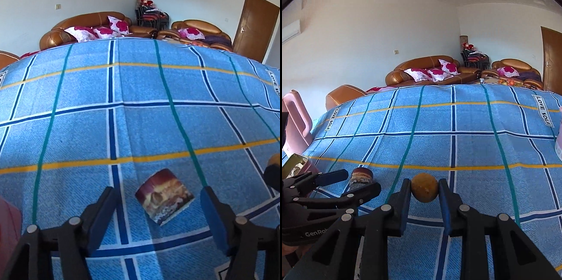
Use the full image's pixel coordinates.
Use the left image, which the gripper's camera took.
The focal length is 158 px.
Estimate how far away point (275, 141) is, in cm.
19.3
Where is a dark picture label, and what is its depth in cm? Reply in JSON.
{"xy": [164, 196], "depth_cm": 9.6}
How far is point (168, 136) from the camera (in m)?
0.170
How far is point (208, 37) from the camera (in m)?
2.516
